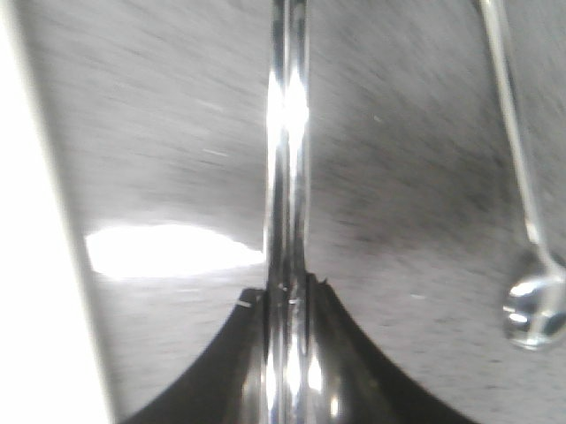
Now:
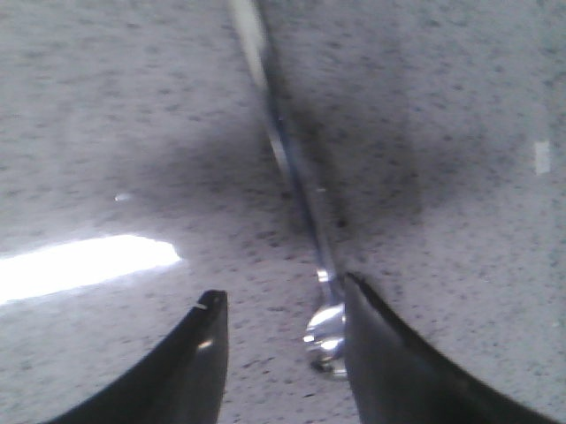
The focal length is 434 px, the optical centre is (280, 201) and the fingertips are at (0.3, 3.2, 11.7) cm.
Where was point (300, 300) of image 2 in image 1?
[500, 267]
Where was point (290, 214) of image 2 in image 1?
[500, 181]
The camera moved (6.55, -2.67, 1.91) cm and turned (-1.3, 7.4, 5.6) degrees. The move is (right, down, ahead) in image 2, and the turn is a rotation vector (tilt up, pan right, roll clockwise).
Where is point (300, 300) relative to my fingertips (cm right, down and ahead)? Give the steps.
In image 1: (500, 267)
Lens distortion: small
Corrected for the turn = (500, 267) rotated by (1.3, -7.4, -5.6) degrees = (438, 236)
Parallax in x = 438 - 300 = 138 px
Pixels from centre = 438 - 280 = 158 px
Depth = (focal length * move right - pixels from centre * move ahead) / parallax = (434 * 6.55 - 158 * 1.91) / 138 = (2842.7 - 301.78) / 138 = 2540.92 / 138 = 18.4 cm
Right of the camera = (x - centre x) * depth / focal length = (300 - 280) * 18.4 / 434 = 0.8 cm
Down from the camera = (y - centre y) * depth / focal length = (300 - 201) * 18.4 / 434 = 4.2 cm
Offset = (right, down, depth) - fingertips = (0.8, 4.2, 18.4) - (0.3, 3.2, 11.7) = (0.5, 1.0, 6.7) cm
Between the fingers? no
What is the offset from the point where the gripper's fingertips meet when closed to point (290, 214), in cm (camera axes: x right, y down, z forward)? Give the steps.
In image 1: (500, 181)
Lens distortion: small
Corrected for the turn = (500, 181) rotated by (1.3, -7.4, -5.6) degrees = (431, 155)
Parallax in x = 431 - 290 = 141 px
Pixels from centre = 431 - 280 = 151 px
Depth = (focal length * move right - pixels from centre * move ahead) / parallax = (434 * 6.55 - 151 * 1.91) / 141 = (2842.7 - 288.41) / 141 = 2554.29 / 141 = 18.1 cm
Right of the camera = (x - centre x) * depth / focal length = (290 - 280) * 18.1 / 434 = 0.4 cm
Down from the camera = (y - centre y) * depth / focal length = (214 - 201) * 18.1 / 434 = 0.5 cm
Offset = (right, down, depth) - fingertips = (0.4, 0.5, 18.1) - (0.3, 3.2, 11.7) = (0.1, -2.7, 6.4) cm
Between the fingers? no
